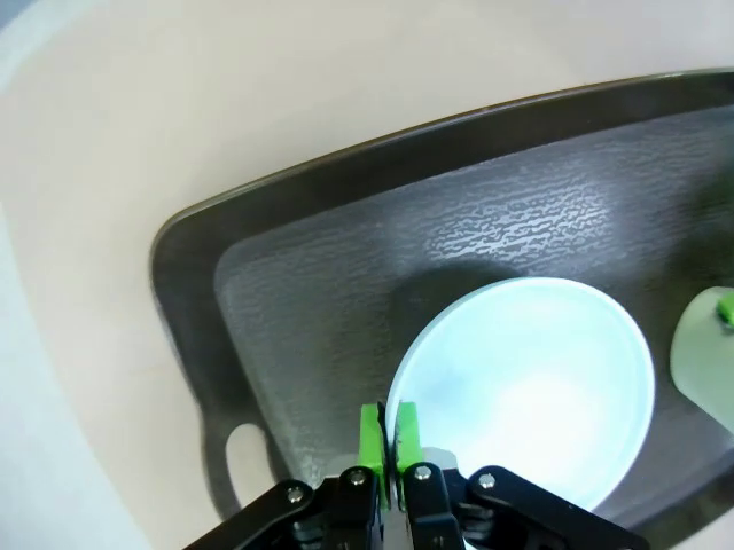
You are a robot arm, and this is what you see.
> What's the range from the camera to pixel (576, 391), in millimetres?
163
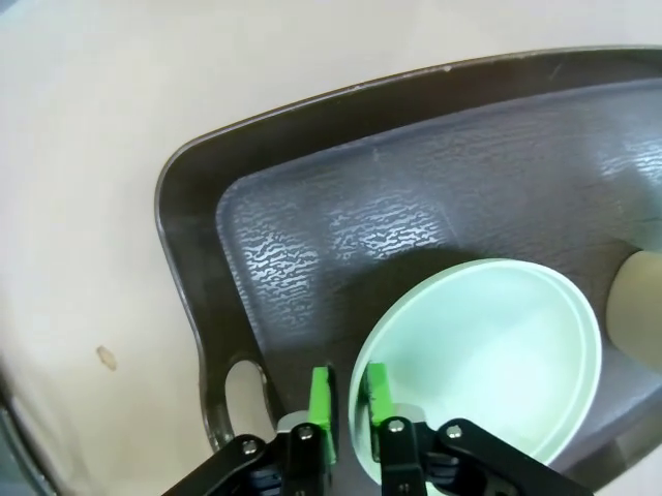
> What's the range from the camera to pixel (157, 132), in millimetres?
169
